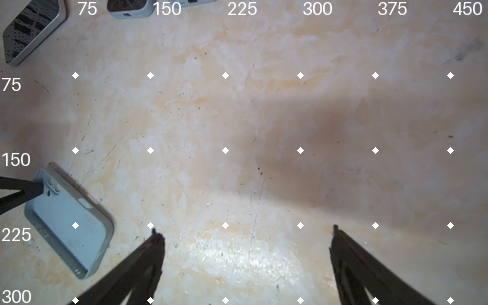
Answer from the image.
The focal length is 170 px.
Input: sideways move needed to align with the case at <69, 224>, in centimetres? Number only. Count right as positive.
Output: -24.0
